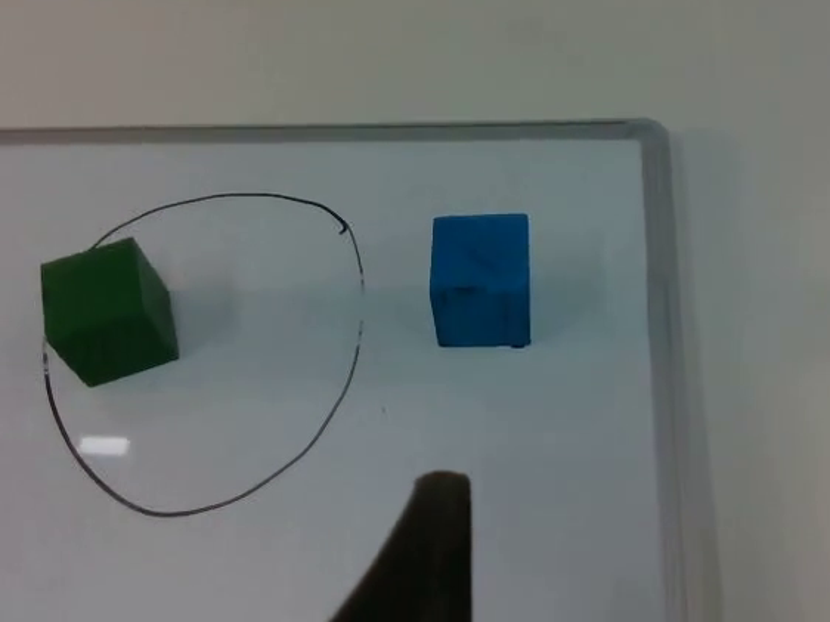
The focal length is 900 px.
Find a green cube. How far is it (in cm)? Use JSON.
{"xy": [108, 309], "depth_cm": 44.6}
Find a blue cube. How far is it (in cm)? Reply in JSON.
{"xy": [480, 281], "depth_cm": 43.6}
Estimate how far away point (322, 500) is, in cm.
43.1
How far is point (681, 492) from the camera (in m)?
0.418
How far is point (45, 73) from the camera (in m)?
0.648
